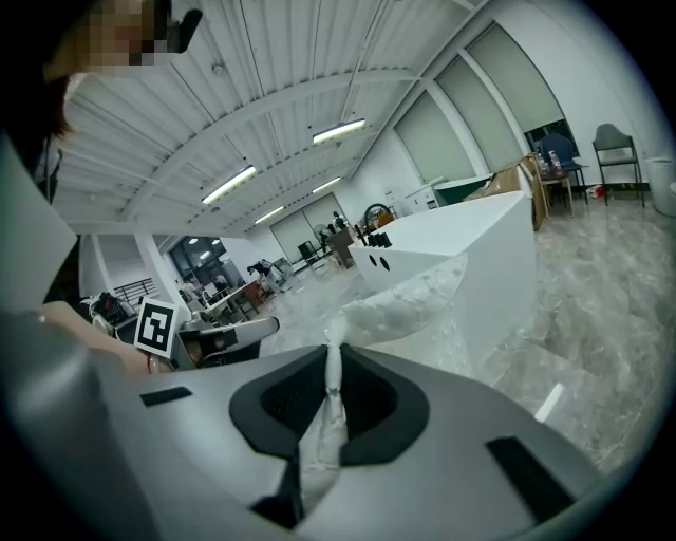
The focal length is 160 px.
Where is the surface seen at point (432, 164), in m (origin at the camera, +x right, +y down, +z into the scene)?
(2.264, -2.457, 3.079)

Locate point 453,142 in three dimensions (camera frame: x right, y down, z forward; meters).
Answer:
(2.326, -2.510, 2.266)

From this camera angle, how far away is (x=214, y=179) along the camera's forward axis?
8.035 feet

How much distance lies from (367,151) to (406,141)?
1672 mm

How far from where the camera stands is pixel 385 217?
523.9 centimetres

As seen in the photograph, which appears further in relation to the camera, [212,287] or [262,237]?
[262,237]

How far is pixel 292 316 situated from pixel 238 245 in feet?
15.112

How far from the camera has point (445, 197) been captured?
2557 millimetres

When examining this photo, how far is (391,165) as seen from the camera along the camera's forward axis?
4219 millimetres

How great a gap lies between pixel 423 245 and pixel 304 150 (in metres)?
4.080

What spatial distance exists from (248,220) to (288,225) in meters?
1.483

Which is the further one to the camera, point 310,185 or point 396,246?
point 310,185

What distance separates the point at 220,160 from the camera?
2.094 m

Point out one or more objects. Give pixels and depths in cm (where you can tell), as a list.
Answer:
- bath mat (408, 306)
- bathtub (465, 249): 41.8 cm

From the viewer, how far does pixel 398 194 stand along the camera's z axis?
4.728m

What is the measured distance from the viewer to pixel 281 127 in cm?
221.8

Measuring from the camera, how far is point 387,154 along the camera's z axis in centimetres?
407.9

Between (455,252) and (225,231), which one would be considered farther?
(225,231)
